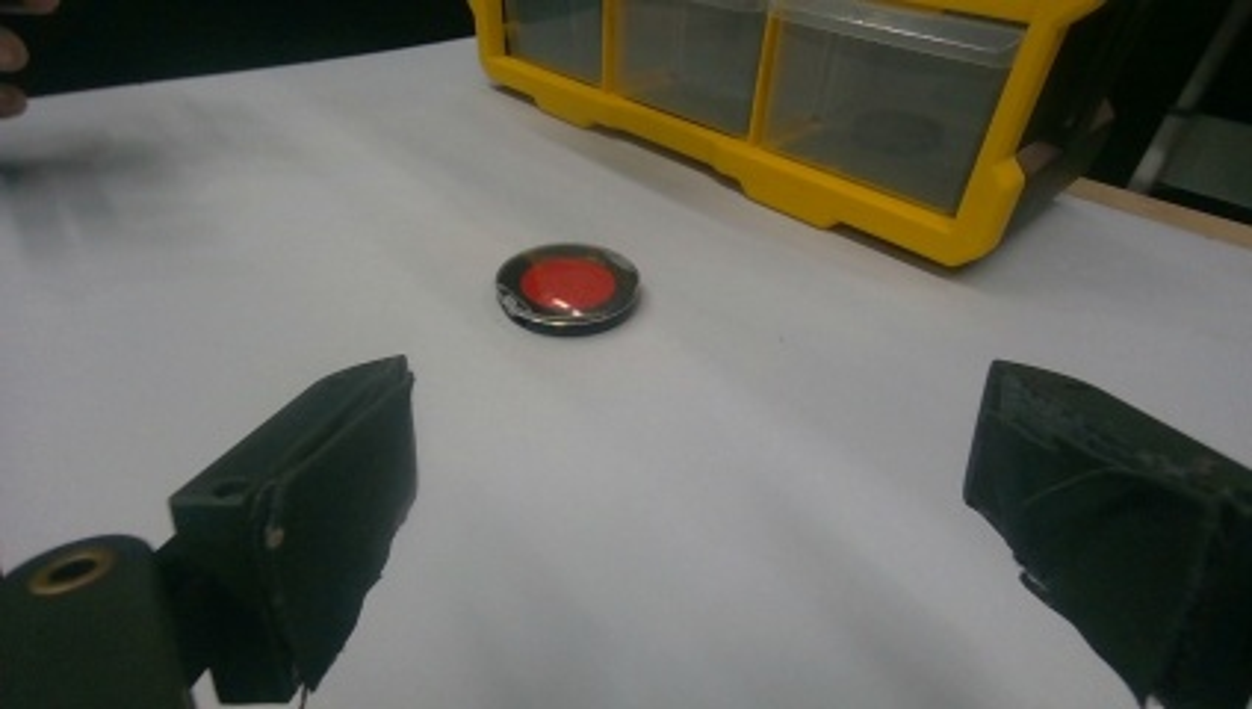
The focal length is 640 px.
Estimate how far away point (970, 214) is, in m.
0.28
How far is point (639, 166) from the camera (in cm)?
39.0
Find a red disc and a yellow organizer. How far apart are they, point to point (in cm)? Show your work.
Red disc: pixel (568, 285), depth ~ 27.1 cm
Yellow organizer: pixel (848, 101), depth ~ 30.7 cm
Difference in the image plane ~ 16.1 cm
Depth difference = 30.7 - 27.1 = 3.6 cm
Distance = sqrt(difference in the image plane**2 + depth difference**2) = sqrt(16.1**2 + 3.6**2) = 16.5 cm
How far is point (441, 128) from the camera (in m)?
0.43
